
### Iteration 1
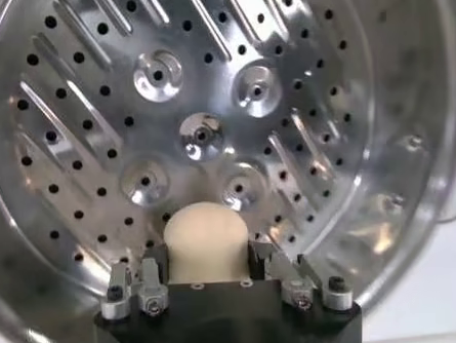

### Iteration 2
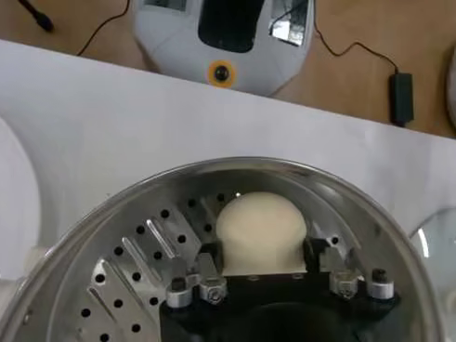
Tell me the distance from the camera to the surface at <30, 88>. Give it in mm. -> Roughly 367 millimeters

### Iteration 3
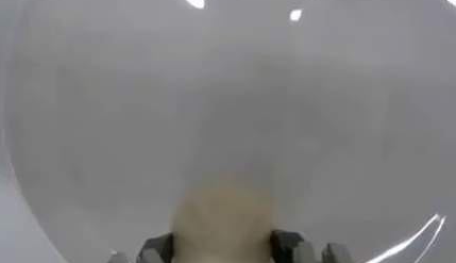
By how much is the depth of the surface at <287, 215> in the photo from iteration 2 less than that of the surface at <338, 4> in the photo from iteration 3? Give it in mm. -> 36 millimeters
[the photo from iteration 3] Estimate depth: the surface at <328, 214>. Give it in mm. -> Roughly 249 millimeters
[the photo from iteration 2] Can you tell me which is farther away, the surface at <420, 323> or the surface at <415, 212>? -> The surface at <415, 212>
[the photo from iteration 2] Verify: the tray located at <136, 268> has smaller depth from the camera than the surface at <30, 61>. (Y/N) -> Y
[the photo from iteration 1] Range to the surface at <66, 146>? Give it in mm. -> Roughly 213 millimeters
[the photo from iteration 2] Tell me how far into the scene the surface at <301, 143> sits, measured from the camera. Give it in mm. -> Roughly 426 millimeters
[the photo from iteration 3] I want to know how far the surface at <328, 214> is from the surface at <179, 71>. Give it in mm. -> Roughly 146 millimeters
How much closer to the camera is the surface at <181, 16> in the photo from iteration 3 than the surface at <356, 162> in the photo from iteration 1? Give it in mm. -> 38 millimeters
